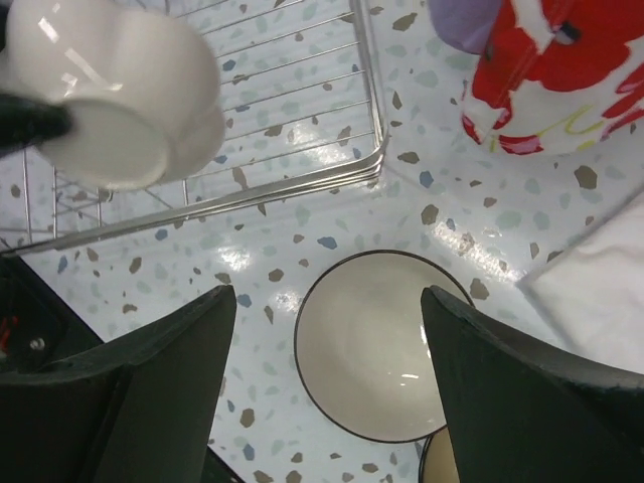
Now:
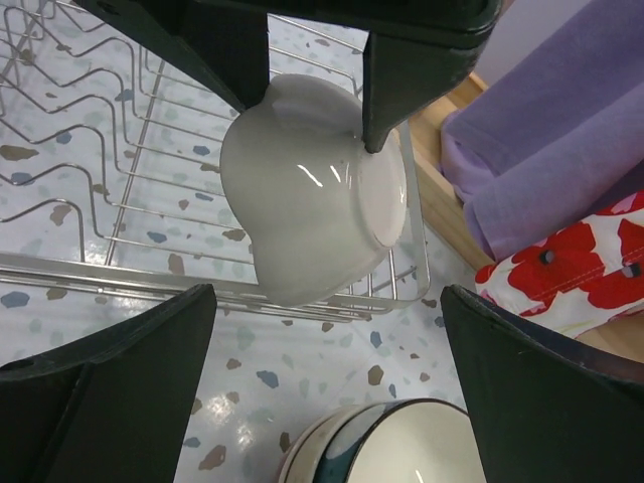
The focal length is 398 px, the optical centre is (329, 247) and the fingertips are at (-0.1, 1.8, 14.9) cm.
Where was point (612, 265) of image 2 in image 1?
[542, 36]
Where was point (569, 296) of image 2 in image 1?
[522, 92]
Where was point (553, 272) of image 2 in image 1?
[497, 68]
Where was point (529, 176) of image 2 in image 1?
out of view
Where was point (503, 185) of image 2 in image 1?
out of view
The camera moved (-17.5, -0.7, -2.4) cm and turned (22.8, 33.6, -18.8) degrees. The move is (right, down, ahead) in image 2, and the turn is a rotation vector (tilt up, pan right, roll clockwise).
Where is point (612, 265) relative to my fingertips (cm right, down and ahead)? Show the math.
Same point in image 1: (542, 36)
Lens distortion: small
Corrected for the turn = (542, 36) rotated by (-22.8, -33.6, 18.8) degrees = (306, 254)
Disparity in x = 306 - 612 = -306 px
Pixels from centre = 306 - 329 = -23 px
Depth = (focal length × move right - pixels from centre × move ahead) / disparity = (398 × (-17.5) - (-23) × (-2.4)) / (-306) = (-6965 - 55.2) / (-306) = -7020.2 / (-306) = 22.9 cm
Right of the camera ≈ 16.5 cm
Down from the camera ≈ 1.0 cm
From the fingertips = (right, down, depth) - fingertips = (16.5, 1.0, 22.9) - (-0.1, 1.8, 14.9) = (16.6, -0.8, 8.0) cm
Is that point where the fingertips would close? no
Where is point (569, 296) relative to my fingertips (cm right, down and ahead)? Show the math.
Same point in image 1: (522, 92)
Lens distortion: small
Corrected for the turn = (522, 92) rotated by (-22.8, -33.6, 18.8) degrees = (282, 290)
Disparity in x = 282 - 569 = -287 px
Pixels from centre = 282 - 329 = -47 px
Depth = (focal length × move right - pixels from centre × move ahead) / disparity = (398 × (-17.5) - (-47) × (-2.4)) / (-287) = (-6965 - 112.8) / (-287) = -7077.8 / (-287) = 24.7 cm
Right of the camera ≈ 15.1 cm
Down from the camera ≈ 3.1 cm
From the fingertips = (right, down, depth) - fingertips = (15.1, 3.1, 24.7) - (-0.1, 1.8, 14.9) = (15.2, 1.3, 9.8) cm
Is that point where the fingertips would close? no
